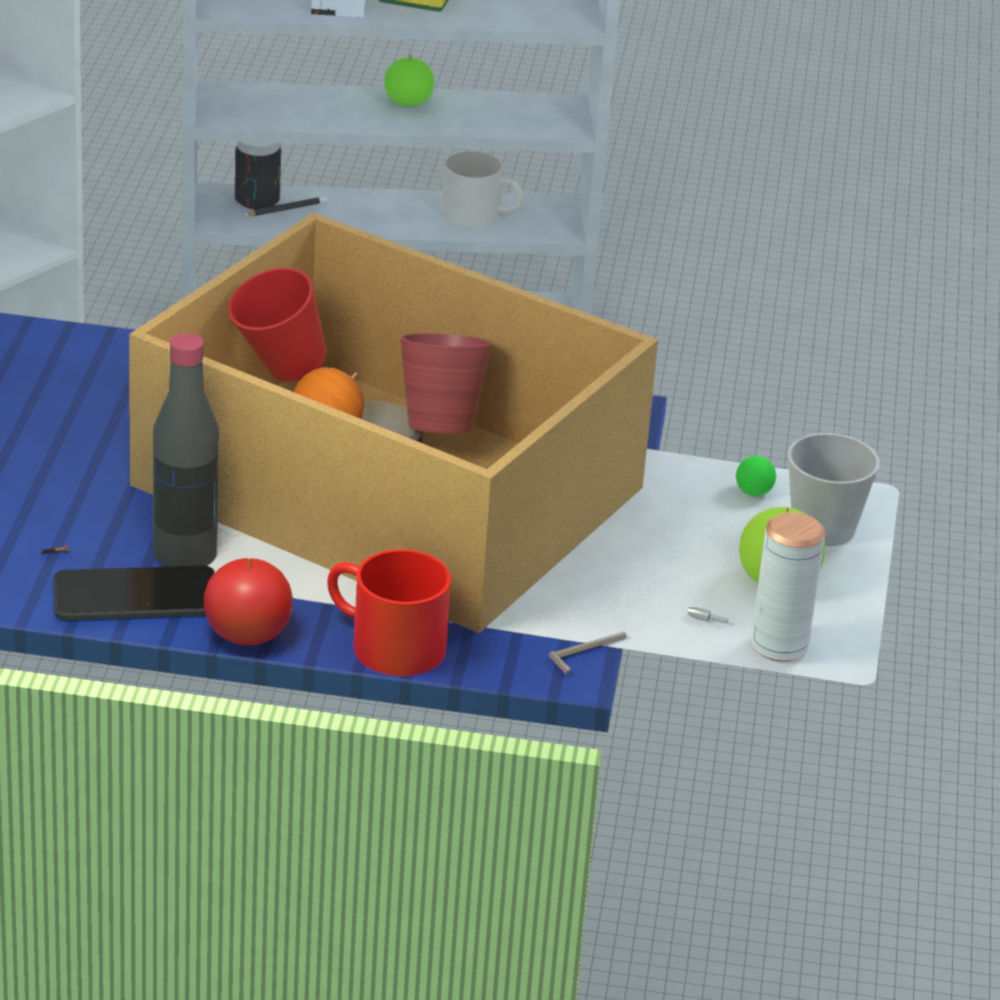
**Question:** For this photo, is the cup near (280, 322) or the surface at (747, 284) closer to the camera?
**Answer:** The cup near (280, 322) is in front.

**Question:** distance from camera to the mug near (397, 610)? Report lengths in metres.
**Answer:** Its depth is about 2.78 m.

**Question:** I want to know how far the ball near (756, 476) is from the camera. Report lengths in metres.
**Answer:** 3.07 m from the camera.

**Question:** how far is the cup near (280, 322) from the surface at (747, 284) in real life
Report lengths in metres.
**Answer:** My estimate is 1.90 m.

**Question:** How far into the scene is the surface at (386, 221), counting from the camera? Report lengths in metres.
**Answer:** The surface at (386, 221) sits about 4.61 m away.

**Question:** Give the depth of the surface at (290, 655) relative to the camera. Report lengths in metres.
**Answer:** Maybe 2.84 m.

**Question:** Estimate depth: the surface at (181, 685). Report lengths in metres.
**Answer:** It's about 3.97 m away.

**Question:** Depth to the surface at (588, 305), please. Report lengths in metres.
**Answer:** 4.65 m from the camera.

